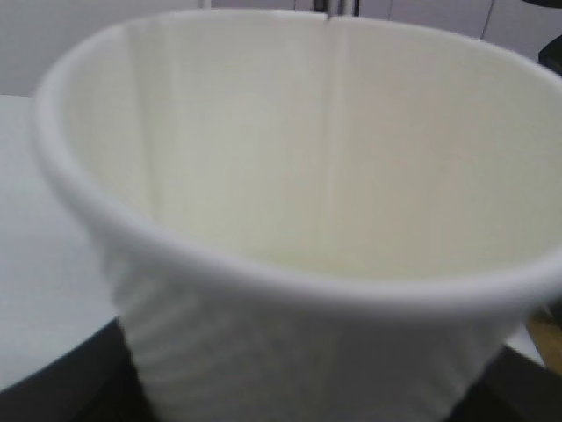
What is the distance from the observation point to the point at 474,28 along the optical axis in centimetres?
101.0

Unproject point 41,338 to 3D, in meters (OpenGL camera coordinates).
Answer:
(-0.142, -0.084, -0.258)

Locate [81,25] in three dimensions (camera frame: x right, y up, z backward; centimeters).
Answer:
(-29.6, 25.3, -64.7)

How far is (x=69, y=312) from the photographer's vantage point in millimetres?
276

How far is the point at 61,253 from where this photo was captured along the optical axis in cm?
31.9

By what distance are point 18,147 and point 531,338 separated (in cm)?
47.8

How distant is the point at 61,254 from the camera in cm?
31.9

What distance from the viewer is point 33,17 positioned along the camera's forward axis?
24.70 inches

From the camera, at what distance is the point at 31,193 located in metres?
0.377

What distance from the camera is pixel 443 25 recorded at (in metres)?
1.010

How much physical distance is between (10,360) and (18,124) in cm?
32.5

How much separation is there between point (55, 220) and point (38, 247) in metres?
0.034

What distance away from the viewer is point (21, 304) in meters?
0.278

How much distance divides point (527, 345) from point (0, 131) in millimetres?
520

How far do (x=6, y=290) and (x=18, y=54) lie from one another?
48.0 centimetres

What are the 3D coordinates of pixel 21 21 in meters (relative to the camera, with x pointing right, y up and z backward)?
(-0.372, 0.251, -0.624)

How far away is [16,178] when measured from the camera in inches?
15.56

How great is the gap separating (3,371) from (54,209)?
156mm
